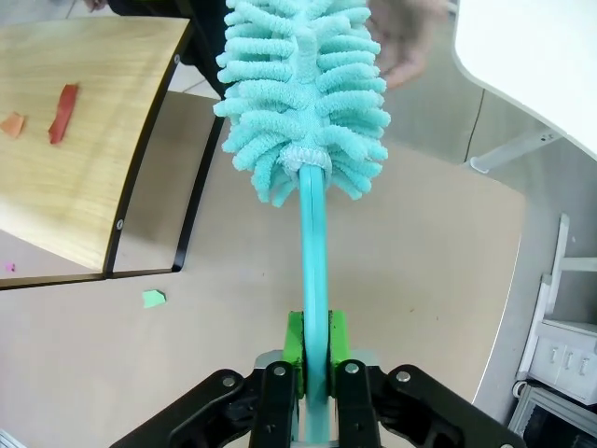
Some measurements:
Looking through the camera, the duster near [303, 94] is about 12.0cm away.
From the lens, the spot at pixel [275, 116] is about 11.9cm away.
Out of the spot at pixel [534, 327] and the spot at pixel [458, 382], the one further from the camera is the spot at pixel [534, 327].
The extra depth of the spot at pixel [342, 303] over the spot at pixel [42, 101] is 15.4cm.
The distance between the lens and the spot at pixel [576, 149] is 124.4cm.
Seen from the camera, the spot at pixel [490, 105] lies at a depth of 126.4cm.
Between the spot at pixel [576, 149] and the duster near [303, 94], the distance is 184.0cm.
